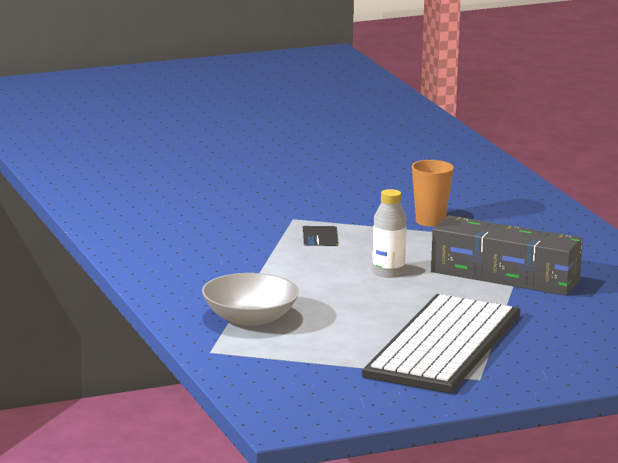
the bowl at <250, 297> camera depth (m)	3.61
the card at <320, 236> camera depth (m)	3.88
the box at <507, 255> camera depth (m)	3.69
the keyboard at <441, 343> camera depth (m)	3.45
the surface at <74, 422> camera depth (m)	4.83
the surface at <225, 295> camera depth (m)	3.60
